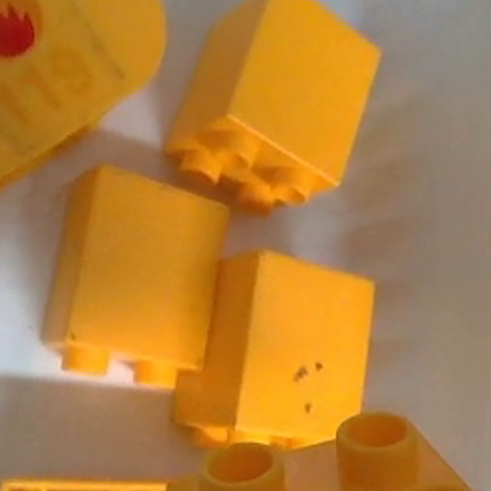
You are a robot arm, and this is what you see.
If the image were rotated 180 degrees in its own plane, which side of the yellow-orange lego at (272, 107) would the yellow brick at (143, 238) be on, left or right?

Right

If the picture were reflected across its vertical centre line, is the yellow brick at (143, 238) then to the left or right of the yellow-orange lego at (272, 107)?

Right

